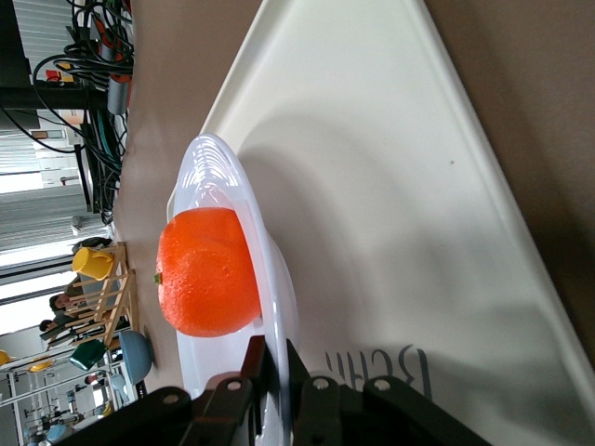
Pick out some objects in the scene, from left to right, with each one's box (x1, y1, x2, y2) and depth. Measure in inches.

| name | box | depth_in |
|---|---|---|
| yellow mug | [73, 247, 113, 281] | 35.5 |
| blue bowl | [119, 330, 152, 385] | 33.5 |
| orange fruit | [155, 208, 261, 337] | 7.1 |
| white tray | [203, 0, 595, 445] | 5.7 |

